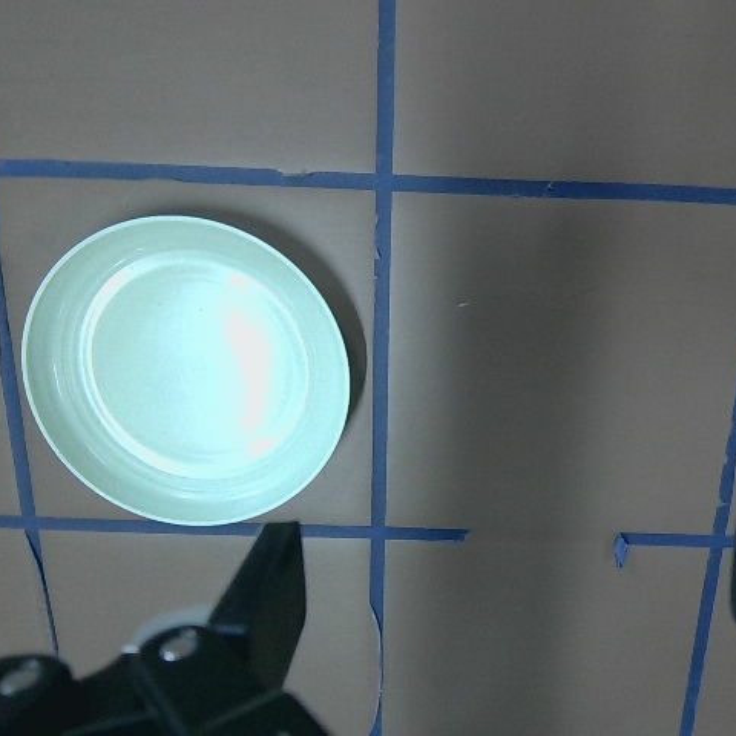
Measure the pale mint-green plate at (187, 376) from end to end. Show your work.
Physical size ≈ 19.6 cm
Edge pixels: (23, 370), (347, 370)
Apparent size = 347 - 23 = 324 px
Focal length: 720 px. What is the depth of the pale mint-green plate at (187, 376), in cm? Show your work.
Distance = focal length * physical size / apparent size = 720 * 19.6 / 324 = 43.6 cm
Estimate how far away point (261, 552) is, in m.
0.129
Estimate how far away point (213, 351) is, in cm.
45.2
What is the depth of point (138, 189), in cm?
42.7
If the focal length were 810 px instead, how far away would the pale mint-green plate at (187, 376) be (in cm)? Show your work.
Distance = focal length * physical size / apparent size = 810 * 19.6 / 324 = 49.0 cm
